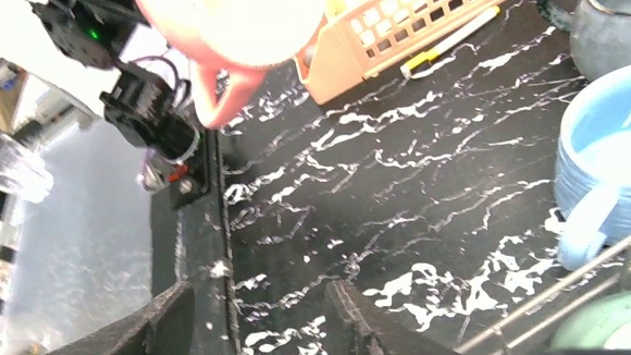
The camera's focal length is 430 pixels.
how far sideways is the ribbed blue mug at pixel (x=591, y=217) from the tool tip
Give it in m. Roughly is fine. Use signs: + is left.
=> -0.20
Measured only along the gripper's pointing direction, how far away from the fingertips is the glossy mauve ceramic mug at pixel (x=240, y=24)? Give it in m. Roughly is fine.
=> 0.09
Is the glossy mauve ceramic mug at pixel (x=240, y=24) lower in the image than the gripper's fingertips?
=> no
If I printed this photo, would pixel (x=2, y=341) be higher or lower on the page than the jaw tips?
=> lower
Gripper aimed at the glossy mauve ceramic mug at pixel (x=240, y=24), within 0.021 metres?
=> no
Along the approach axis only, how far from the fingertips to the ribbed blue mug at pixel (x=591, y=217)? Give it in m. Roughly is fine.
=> 0.09
